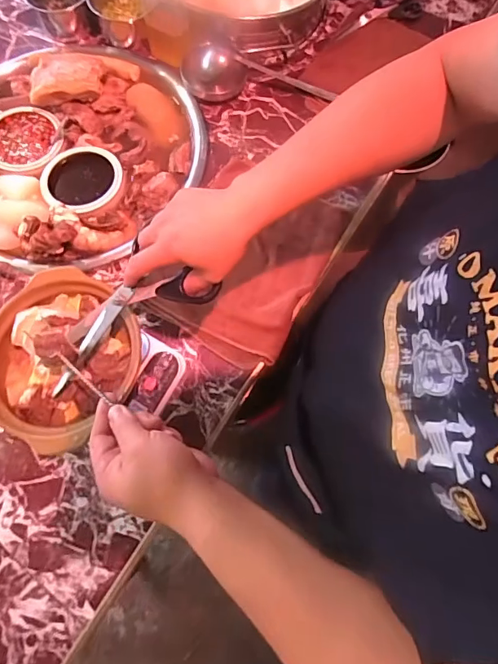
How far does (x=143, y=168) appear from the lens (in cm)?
70.6

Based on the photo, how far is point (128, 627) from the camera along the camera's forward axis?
4.377 ft

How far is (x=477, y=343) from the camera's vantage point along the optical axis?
9.92 inches

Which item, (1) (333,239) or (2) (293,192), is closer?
(2) (293,192)

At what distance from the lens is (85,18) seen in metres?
0.71

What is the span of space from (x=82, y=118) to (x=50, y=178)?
0.12 m

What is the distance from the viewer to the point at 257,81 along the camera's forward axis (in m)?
0.75

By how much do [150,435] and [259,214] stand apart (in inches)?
8.59

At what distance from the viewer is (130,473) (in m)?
0.41

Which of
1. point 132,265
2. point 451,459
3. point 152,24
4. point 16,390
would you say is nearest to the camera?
point 451,459

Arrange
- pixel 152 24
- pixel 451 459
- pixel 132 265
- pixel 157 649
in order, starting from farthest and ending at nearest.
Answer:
1. pixel 157 649
2. pixel 152 24
3. pixel 132 265
4. pixel 451 459

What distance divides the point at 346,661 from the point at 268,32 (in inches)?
32.31

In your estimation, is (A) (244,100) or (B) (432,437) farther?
(A) (244,100)

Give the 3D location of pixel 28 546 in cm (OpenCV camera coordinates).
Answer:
(-25.4, 23.3, 60.1)

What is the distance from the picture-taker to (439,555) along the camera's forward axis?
0.28 m

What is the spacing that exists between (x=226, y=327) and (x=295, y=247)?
16.3 cm

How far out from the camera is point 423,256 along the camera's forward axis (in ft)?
1.03

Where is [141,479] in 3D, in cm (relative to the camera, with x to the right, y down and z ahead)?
(-8.8, 11.2, 41.1)

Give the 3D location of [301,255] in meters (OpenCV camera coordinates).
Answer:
(0.082, -0.125, 0.699)

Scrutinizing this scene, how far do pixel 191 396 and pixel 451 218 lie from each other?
1.408 ft

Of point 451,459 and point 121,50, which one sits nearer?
point 451,459

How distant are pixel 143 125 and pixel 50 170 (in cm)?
17.5

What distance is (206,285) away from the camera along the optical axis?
46.8 centimetres
